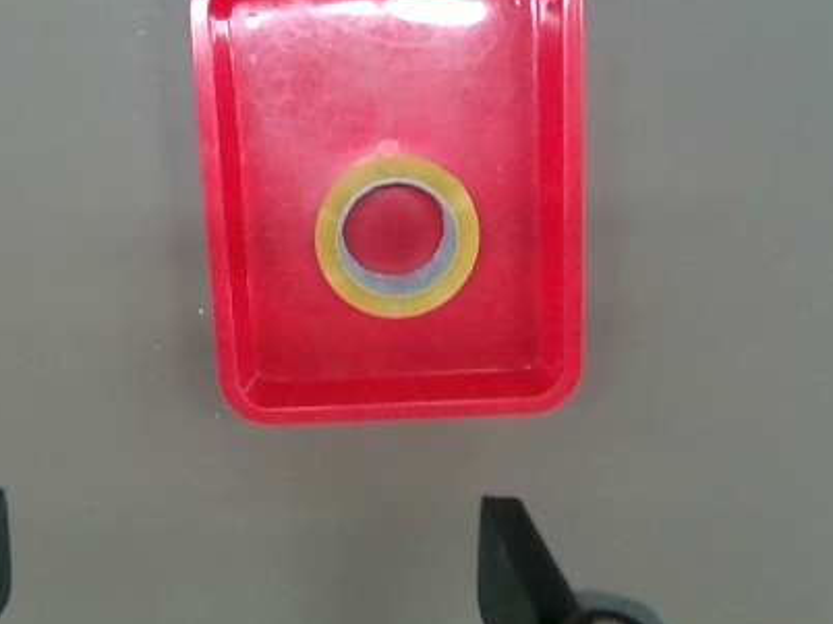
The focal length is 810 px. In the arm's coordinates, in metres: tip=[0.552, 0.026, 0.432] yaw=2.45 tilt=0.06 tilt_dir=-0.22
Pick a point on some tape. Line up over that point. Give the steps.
Tape: at (384, 293)
Spot straight below the gripper: (314, 219)
Gap right in the picture ≈ 0.050 m
Gap up in the picture ≈ -0.046 m
Picture right, in the arm's axes = (cos(yaw), sin(yaw)) = (cos(2.45), sin(2.45)) = (-0.770, 0.638)
Picture up, in the arm's axes = (-sin(yaw), cos(yaw)) = (-0.638, -0.770)
Move = gap right × picture right + gap up × picture up = 0.050 × (-0.770, 0.638) + (-0.046) × (-0.638, -0.770) = (-0.009, 0.067) m
Target = tip + move = (0.552, 0.026) + (-0.009, 0.067) = (0.543, 0.093) m
Distance to move = √((-0.009)² + 0.067²) = 0.068 m
Lined up to begin with (within 0.02 m)? 0.068 ≥ 0.02, so no
